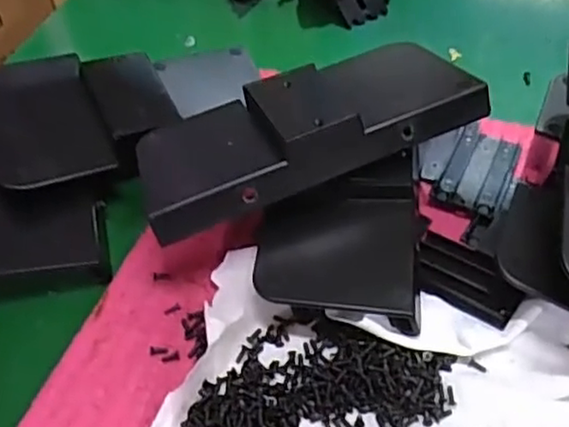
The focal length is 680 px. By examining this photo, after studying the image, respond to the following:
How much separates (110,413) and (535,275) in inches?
7.46

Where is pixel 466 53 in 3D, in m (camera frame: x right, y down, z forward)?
(0.119, -0.105, 0.440)

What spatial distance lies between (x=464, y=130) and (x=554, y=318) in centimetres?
11.9

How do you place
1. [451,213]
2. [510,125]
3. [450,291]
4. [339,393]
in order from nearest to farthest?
[339,393]
[450,291]
[451,213]
[510,125]

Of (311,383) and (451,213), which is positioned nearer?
(311,383)

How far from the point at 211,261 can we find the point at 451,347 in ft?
0.399

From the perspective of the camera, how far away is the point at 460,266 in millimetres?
322

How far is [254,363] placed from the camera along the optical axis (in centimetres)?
29.8

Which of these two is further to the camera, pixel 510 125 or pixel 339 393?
pixel 510 125

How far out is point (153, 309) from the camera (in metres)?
0.321

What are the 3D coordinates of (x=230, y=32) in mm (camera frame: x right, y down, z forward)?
(-37, -124, 468)

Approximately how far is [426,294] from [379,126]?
79 mm

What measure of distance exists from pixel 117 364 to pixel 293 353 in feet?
0.255

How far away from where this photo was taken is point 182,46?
0.458m

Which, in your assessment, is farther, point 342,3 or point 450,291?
point 342,3

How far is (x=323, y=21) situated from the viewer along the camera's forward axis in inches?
18.37

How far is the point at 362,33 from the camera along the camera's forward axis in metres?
0.459

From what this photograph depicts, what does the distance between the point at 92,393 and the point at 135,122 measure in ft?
0.456

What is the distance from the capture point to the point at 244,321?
0.998 feet

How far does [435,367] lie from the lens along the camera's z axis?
0.285 m

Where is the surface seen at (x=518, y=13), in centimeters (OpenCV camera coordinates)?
(16.4, -14.0, 46.9)

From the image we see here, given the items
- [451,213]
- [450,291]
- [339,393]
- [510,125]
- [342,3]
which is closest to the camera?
[339,393]

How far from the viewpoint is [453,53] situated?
17.20 inches
